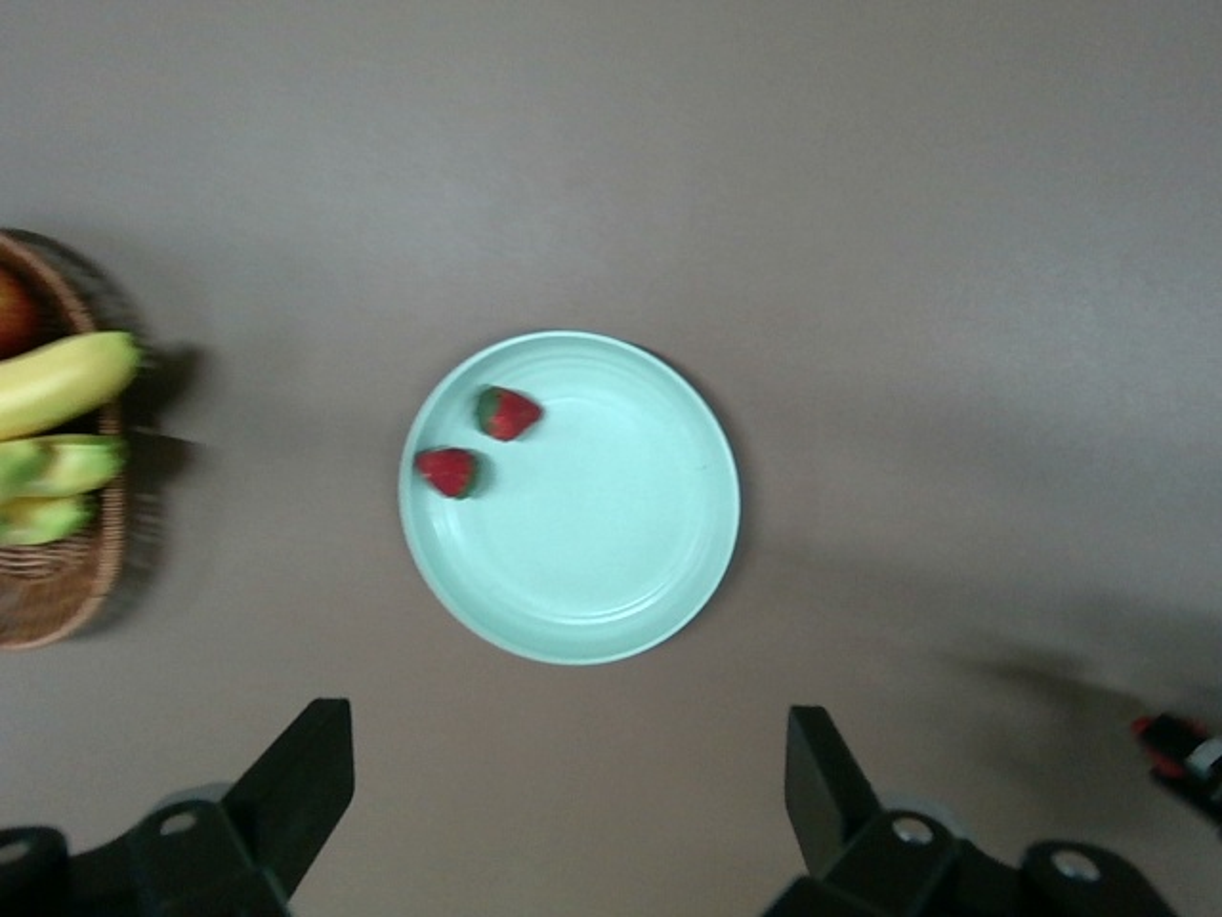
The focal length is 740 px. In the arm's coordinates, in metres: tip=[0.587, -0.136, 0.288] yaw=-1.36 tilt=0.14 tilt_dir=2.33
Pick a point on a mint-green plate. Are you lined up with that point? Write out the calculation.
Mint-green plate: pixel (592, 543)
Going straight down, the gripper lands at: (658, 493)
Error right in the picture ≈ -0.040 m
Error up in the picture ≈ -0.031 m
Picture right, in the arm's axes = (cos(yaw), sin(yaw)) = (cos(-1.36), sin(-1.36)) = (0.209, -0.978)
Picture up, in the arm's axes = (-sin(yaw), cos(yaw)) = (0.978, 0.209)
Move = error right × picture right + error up × picture up = -0.040 × (0.209, -0.978) + (-0.031) × (0.978, 0.209) = (-0.039, 0.033) m
Target = tip + move = (0.587, -0.136) + (-0.039, 0.033) = (0.548, -0.103) m
Length of the move = √((-0.039)² + 0.033²) = 0.051 m
Lined up (within 0.02 m)? 0.051 ≥ 0.02, so no
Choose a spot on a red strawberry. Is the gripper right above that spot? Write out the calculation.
Red strawberry: pixel (506, 411)
Going straight down, the gripper lands at: (658, 493)
Error right in the picture ≈ -0.083 m
Error up in the picture ≈ 0.052 m
Picture right, in the arm's axes = (cos(yaw), sin(yaw)) = (cos(-1.36), sin(-1.36)) = (0.209, -0.978)
Picture up, in the arm's axes = (-sin(yaw), cos(yaw)) = (0.978, 0.209)
Move = error right × picture right + error up × picture up = -0.083 × (0.209, -0.978) + 0.052 × (0.978, 0.209) = (0.034, 0.092) m
Target = tip + move = (0.587, -0.136) + (0.034, 0.092) = (0.621, -0.044) m
Length of the move = √(0.034² + 0.092²) = 0.098 m
Lined up (within 0.02 m)? 0.098 ≥ 0.02, so no
